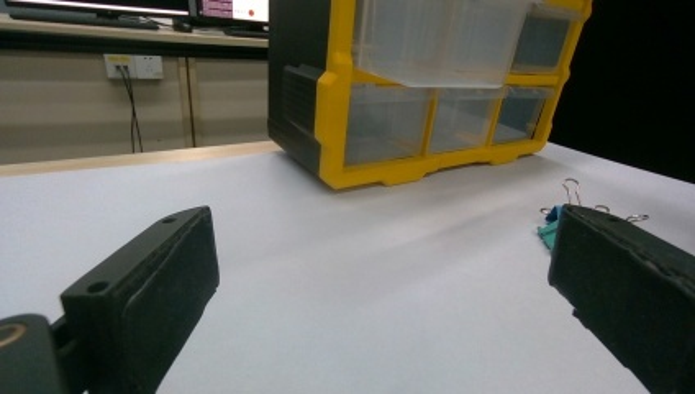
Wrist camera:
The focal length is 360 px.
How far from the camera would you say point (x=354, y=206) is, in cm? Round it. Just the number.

34

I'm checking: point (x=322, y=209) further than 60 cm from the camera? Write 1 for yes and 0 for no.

0

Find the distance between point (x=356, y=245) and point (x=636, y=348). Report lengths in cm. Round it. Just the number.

22

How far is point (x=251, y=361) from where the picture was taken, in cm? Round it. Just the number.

18

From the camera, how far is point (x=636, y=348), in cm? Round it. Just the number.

7

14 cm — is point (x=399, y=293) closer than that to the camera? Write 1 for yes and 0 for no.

0

